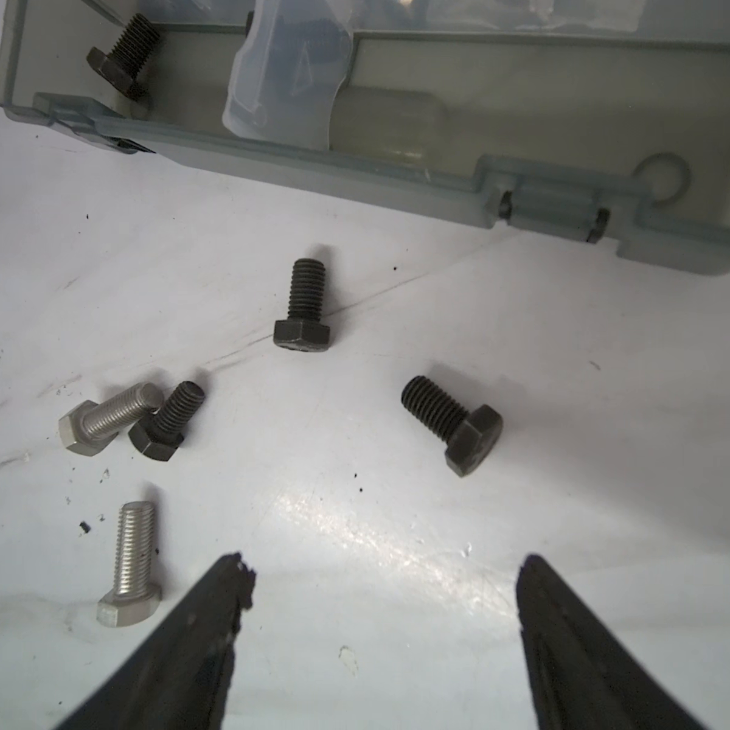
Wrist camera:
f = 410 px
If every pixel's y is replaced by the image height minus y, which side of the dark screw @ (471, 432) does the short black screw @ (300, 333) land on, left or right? left
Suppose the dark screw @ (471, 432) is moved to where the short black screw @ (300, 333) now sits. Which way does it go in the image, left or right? left
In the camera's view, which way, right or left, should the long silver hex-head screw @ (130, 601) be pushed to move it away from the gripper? left
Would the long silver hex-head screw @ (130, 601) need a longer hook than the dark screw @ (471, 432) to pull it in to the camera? yes
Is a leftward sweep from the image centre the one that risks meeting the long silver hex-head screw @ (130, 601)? yes
